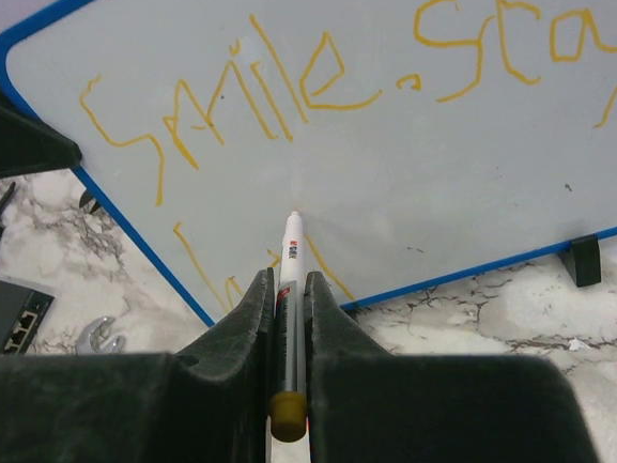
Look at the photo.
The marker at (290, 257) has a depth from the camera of 16.6 cm.
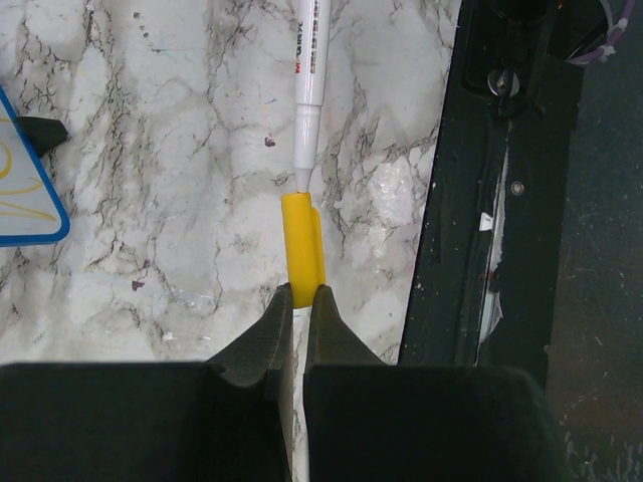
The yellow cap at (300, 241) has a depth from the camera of 14.1 cm.
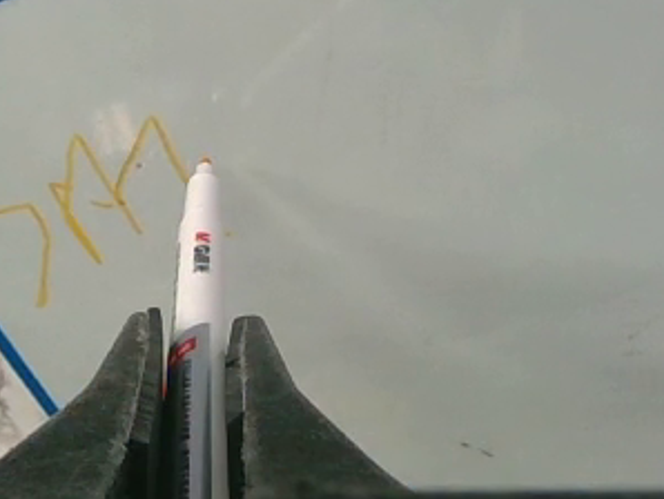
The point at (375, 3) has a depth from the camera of 19.9 cm.
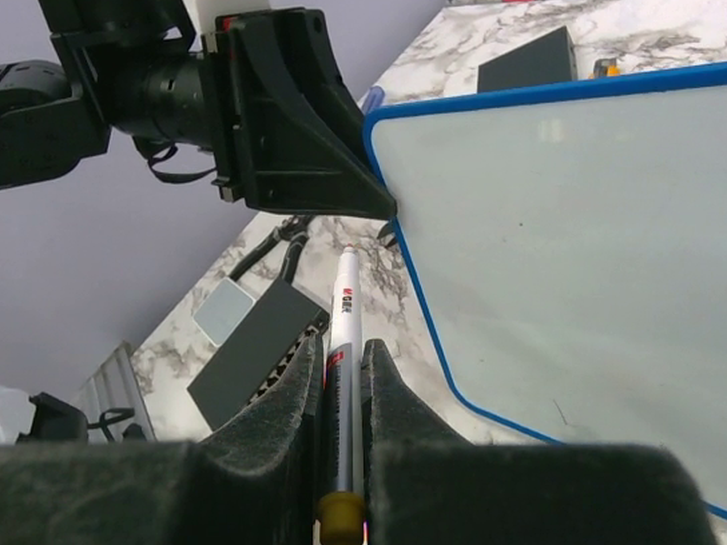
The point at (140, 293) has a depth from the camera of 76.7 cm.
